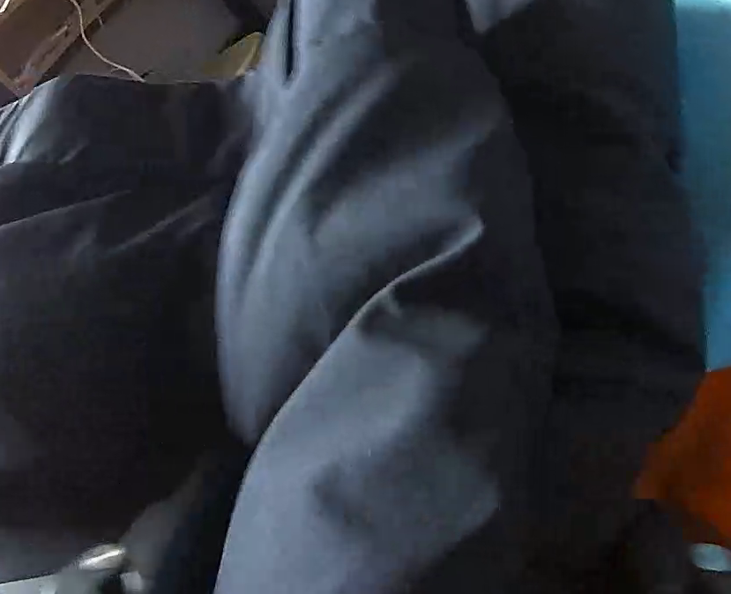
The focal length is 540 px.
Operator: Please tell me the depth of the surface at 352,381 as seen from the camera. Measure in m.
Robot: Roughly 0.081 m
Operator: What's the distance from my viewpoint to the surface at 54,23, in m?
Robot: Roughly 0.827 m
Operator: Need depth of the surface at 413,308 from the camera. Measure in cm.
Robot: Roughly 8.4 cm
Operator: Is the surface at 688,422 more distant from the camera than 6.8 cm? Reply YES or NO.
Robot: YES
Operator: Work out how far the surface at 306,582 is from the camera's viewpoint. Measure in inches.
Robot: Roughly 2.5 in
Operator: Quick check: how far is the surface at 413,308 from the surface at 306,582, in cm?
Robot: Roughly 4.4 cm
